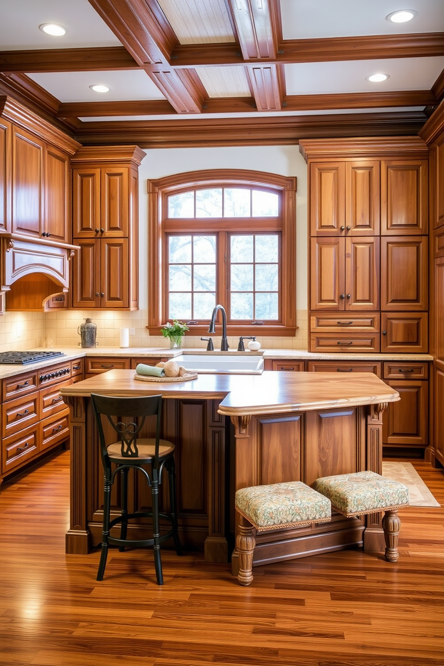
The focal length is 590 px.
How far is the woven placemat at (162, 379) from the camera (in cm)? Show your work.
Edges: (134, 379), (198, 376)
True size ≈ 38.4 cm
Size in the image = √((198 − 134)² + (379 − 376)²) = 64 px
Depth = focal length × true size ÷ size in the image = 590 × 38.4 ÷ 64 = 354.0 cm
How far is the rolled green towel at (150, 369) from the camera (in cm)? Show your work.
Edges: (135, 368), (164, 374)
True size ≈ 17.8 cm
Size in the image = √((164 − 135)² + (374 − 368)²) = 30 px
Depth = focal length × true size ÷ size in the image = 590 × 17.8 ÷ 30 = 350.1 cm
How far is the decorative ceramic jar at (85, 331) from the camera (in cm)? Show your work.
Edges: (87, 318), (87, 348)
True size ≈ 30.6 cm
Size in the image = 348 − 318 = 30 px
Depth = focal length × true size ÷ size in the image = 590 × 30.6 ÷ 30 = 601.8 cm
